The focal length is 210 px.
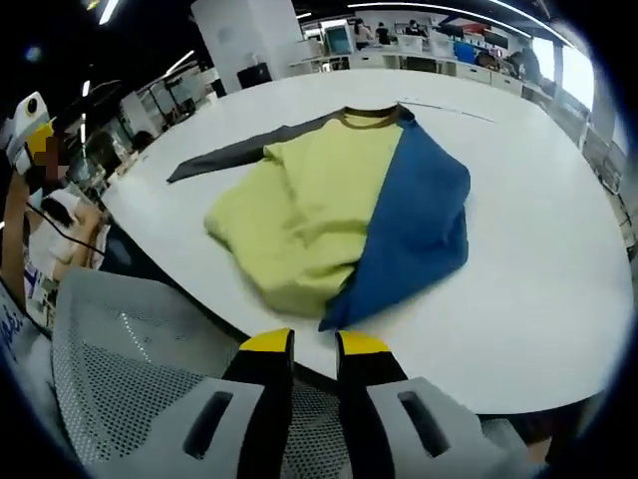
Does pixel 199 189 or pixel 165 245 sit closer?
pixel 165 245

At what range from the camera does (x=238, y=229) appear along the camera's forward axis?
233mm

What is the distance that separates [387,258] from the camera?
6.31 inches

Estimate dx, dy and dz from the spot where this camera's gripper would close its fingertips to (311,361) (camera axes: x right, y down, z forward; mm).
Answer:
(-13, 43, 24)

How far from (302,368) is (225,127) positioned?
2.353 ft

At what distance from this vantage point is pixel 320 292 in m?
0.158

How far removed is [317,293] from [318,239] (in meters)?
0.053

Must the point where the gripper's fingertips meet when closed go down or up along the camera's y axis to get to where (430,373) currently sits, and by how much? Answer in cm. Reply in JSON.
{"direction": "down", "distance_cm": 4.8}

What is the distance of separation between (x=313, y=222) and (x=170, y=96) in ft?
26.042

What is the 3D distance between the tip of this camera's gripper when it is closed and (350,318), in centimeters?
2.3

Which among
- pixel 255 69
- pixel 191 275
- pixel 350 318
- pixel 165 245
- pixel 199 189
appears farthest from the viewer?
pixel 255 69

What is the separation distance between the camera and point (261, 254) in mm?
204

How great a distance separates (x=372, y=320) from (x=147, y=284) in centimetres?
31.8

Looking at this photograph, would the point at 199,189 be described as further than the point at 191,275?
Yes

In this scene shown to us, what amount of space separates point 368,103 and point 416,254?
1.508ft

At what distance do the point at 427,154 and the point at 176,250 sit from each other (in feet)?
1.283

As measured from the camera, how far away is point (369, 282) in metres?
0.151

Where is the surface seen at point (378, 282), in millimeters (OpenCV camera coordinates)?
(48, 32, 151)

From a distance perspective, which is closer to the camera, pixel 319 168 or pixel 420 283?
pixel 420 283

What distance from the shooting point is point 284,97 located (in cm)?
65.3

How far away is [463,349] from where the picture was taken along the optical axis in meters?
0.122

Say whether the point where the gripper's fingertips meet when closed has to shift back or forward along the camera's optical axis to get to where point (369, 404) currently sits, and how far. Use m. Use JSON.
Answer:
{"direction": "back", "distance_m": 0.073}

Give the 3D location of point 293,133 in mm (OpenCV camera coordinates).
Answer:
(-41, -220, 394)

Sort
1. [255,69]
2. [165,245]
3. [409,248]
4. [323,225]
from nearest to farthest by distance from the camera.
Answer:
1. [409,248]
2. [323,225]
3. [165,245]
4. [255,69]

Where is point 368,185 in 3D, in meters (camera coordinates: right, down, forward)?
(0.061, -0.062, 0.226)

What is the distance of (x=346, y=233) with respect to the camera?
19.0cm

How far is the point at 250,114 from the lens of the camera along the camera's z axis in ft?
1.996
